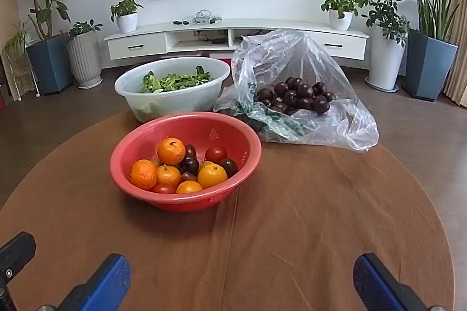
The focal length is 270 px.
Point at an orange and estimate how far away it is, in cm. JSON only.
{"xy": [170, 149], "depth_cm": 34.5}
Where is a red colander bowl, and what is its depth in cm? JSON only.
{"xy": [202, 129], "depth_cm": 41.0}
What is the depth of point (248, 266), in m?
0.270
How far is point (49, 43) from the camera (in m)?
1.698
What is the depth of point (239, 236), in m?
0.300
